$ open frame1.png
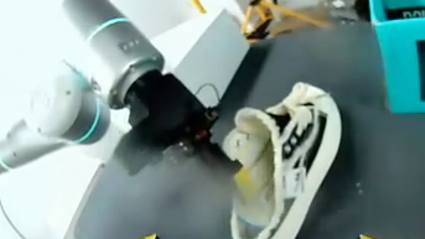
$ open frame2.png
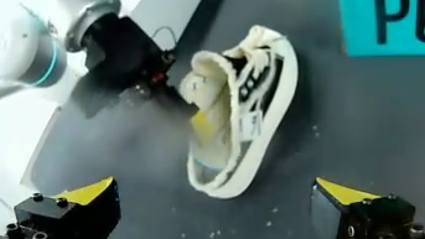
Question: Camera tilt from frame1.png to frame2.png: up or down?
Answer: down

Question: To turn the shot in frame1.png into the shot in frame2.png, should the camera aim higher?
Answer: no

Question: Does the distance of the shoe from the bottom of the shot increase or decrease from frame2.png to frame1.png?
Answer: decrease

